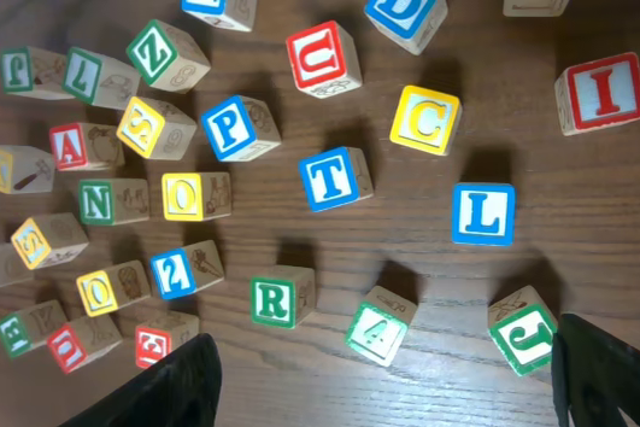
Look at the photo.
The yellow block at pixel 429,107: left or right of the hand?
right

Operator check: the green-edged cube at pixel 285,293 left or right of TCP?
left

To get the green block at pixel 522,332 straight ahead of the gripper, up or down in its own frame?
down

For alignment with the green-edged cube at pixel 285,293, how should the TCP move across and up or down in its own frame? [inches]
left: 2.1 / down: 2.7

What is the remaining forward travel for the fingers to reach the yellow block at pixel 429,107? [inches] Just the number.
5.1

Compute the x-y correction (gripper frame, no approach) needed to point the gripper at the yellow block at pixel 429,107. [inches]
right: 1.0 / up: 1.5

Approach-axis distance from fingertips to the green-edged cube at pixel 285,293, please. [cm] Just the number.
12.0

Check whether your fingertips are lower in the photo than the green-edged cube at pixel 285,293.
yes

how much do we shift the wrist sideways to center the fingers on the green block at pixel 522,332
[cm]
right: 7.4

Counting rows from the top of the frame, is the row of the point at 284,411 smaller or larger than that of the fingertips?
larger

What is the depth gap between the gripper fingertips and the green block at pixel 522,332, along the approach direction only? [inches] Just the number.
3.3

